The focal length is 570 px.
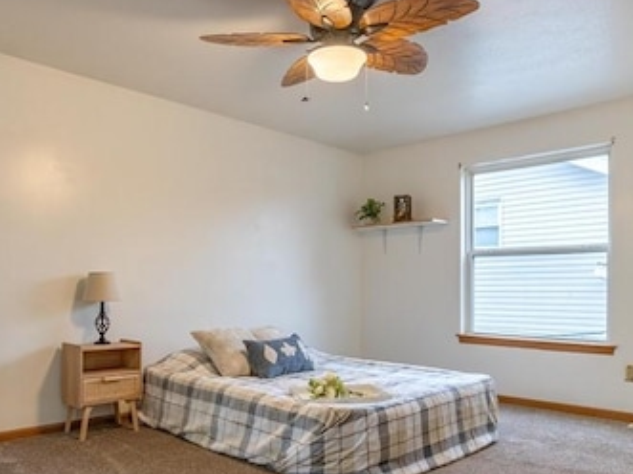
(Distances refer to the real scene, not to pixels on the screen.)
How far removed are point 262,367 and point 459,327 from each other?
7.21 feet

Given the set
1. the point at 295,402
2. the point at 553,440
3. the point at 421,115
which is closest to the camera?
the point at 295,402

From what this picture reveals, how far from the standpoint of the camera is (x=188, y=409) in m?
3.51

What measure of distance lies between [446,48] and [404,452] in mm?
2327

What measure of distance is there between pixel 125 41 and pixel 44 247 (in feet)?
4.66

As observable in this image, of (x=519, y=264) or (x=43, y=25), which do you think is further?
(x=519, y=264)

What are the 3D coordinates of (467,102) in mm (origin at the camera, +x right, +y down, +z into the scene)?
(1125, -1005, 4516)

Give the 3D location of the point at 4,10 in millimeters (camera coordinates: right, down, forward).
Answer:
(-1647, -1186, 2990)

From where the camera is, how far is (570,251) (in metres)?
4.78

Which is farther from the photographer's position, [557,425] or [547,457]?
[557,425]

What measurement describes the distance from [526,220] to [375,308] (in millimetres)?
1697

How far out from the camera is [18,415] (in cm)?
345

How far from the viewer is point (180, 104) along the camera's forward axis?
14.8ft

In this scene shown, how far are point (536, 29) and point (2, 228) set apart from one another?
3.35 metres

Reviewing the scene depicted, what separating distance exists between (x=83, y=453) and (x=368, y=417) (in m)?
1.68

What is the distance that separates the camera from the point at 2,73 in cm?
355

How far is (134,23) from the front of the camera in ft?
10.3

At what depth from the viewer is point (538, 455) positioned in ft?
11.1

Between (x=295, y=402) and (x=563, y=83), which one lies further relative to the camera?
(x=563, y=83)

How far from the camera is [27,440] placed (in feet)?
11.1

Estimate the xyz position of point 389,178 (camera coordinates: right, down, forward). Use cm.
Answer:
(71, -57, 590)

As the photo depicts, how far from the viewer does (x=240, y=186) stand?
495 centimetres

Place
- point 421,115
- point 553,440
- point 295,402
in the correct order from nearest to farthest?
point 295,402
point 553,440
point 421,115
